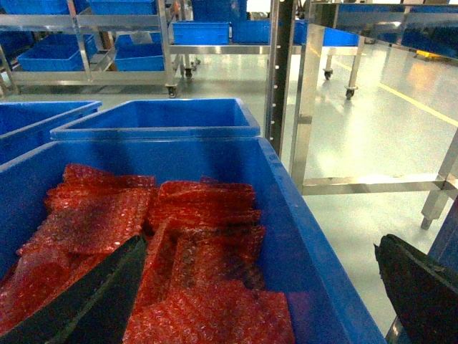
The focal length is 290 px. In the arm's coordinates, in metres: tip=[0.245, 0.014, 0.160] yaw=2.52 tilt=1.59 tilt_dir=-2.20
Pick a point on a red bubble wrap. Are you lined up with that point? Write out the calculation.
Red bubble wrap: pixel (194, 237)
Where the gripper would land if lowered vertically: below the picture
Error right in the picture ≈ -0.063 m
Error up in the picture ≈ 0.206 m
Picture right, in the arm's axes = (cos(yaw), sin(yaw)) = (cos(2.52), sin(2.52)) = (-0.813, 0.582)
Picture up, in the arm's axes = (-sin(yaw), cos(yaw)) = (-0.582, -0.813)
Move = error right × picture right + error up × picture up = -0.063 × (-0.813, 0.582) + 0.206 × (-0.582, -0.813) = (-0.069, -0.204) m
Goal = tip + move = (0.245, 0.014) + (-0.069, -0.204) = (0.176, -0.190) m
Distance to move = √((-0.069)² + (-0.204)²) = 0.215 m
Lined up (within 0.02 m)? 0.215 ≥ 0.02, so no
